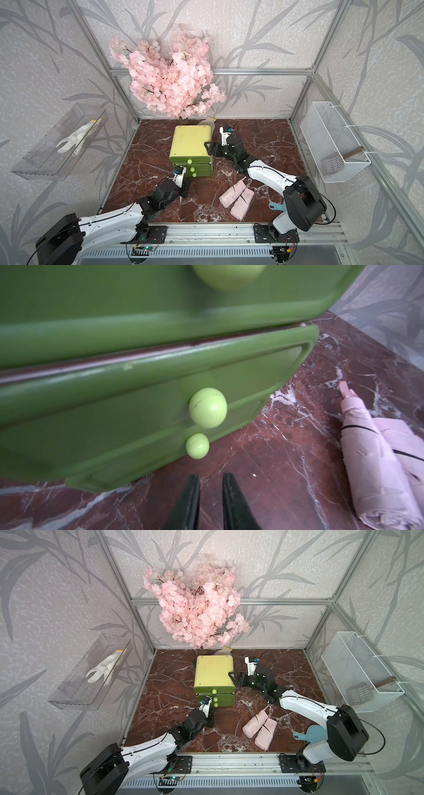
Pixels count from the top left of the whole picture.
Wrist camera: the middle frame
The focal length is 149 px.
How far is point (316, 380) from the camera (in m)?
0.310
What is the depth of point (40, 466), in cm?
6.8
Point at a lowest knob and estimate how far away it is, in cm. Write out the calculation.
Pixel: (197, 445)
Edge pixels: (186, 450), (208, 442)
Span in pixels = √((208 - 186)² + (450 - 442)²) = 23 px
True span ≈ 2.3 cm
Distance from the camera = focal length · true span / span in pixels = 149 · 2.3 / 23 = 14.9 cm
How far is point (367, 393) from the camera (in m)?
0.312
